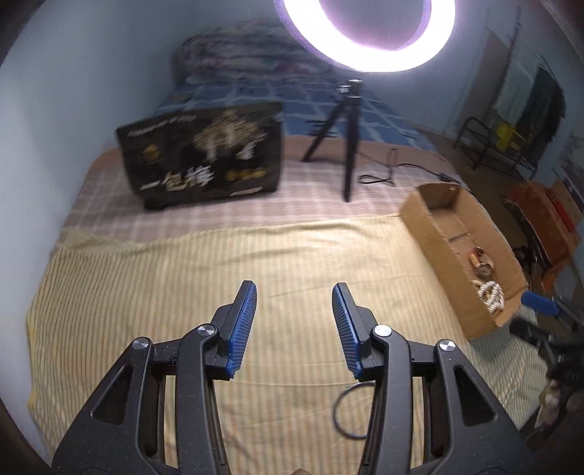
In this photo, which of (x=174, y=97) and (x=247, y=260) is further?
(x=174, y=97)

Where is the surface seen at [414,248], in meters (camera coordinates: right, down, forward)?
(0.196, 0.029, 0.327)

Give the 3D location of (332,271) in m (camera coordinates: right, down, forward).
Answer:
(0.052, 0.053, 0.286)

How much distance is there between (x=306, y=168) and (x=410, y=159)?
1.026ft

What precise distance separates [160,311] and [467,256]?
0.49 m

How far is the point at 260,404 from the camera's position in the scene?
0.581 feet

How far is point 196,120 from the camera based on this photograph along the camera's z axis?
0.25m

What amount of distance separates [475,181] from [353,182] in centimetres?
157.7

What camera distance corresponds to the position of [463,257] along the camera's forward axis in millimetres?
322

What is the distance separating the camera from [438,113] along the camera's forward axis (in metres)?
1.56

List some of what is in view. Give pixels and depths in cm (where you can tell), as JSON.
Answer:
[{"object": "tripod", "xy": [351, 146], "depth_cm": 34.4}, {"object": "thin dark ring", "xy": [350, 413]}, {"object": "pearls", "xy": [491, 296]}, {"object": "glaring ring light", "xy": [365, 37]}, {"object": "box", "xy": [438, 249], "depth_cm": 27.9}]

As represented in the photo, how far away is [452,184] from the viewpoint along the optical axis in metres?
0.36

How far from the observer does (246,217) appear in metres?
0.33

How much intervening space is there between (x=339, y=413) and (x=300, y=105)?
2.693 feet

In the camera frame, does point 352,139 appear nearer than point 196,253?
No

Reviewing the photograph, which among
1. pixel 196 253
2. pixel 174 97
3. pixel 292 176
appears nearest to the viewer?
pixel 196 253

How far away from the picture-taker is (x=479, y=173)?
138.0 centimetres

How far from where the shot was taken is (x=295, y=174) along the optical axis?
1.346 ft
